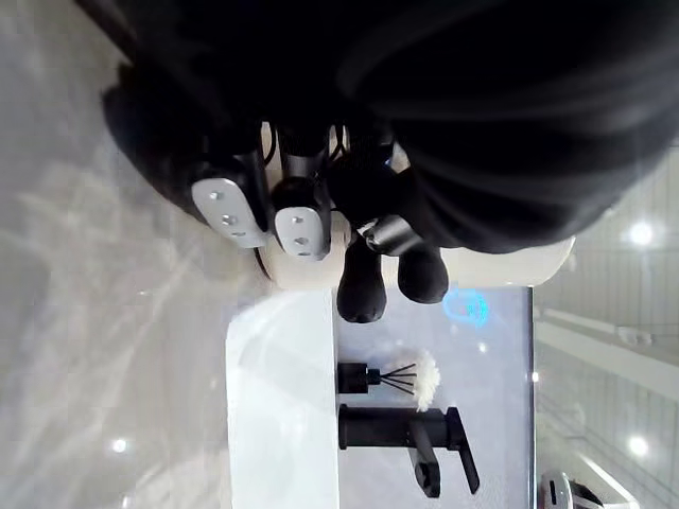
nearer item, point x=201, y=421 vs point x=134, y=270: Point x=134, y=270
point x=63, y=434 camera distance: 49 mm
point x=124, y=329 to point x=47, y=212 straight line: 34 mm
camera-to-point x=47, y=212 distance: 40 mm
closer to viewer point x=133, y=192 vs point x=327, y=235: Point x=133, y=192
